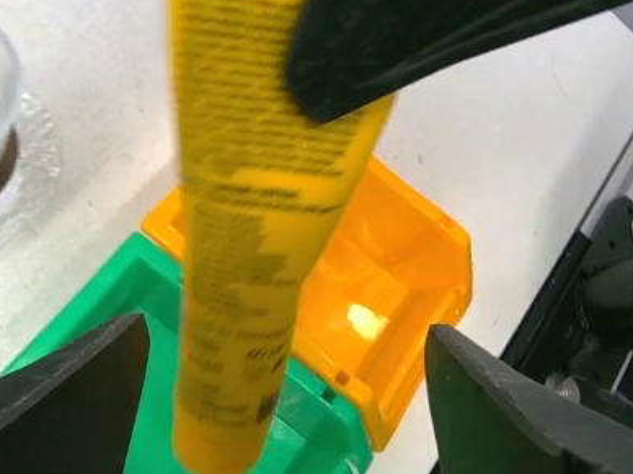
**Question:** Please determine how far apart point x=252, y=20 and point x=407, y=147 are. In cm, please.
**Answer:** 36.8 cm

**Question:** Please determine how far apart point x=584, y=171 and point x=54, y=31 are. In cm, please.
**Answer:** 41.0 cm

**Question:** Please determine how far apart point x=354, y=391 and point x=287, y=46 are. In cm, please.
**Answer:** 23.0 cm

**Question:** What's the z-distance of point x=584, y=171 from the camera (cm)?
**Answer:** 52.7 cm

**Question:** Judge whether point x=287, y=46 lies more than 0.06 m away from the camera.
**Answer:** Yep

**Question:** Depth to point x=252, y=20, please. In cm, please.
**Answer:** 11.2 cm

